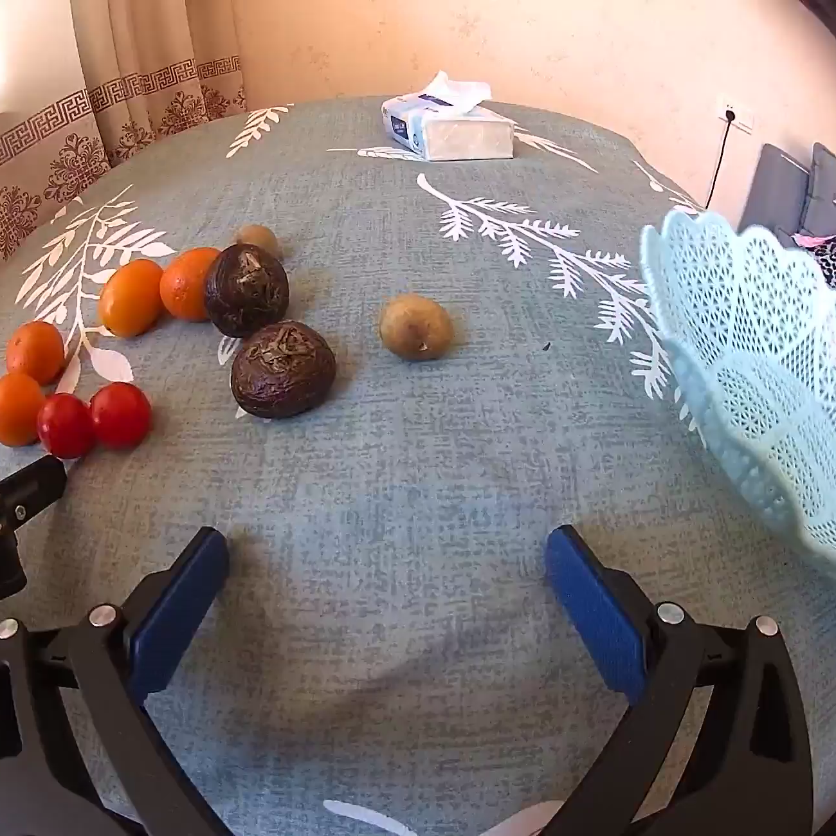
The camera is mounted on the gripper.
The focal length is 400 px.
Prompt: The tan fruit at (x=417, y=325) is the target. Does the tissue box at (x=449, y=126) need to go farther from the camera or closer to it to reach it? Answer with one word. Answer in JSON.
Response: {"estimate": "closer"}

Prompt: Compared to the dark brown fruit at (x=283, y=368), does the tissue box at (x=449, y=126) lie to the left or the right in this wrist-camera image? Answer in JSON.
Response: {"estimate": "right"}

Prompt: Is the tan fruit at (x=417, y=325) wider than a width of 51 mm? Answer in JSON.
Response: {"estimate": false}

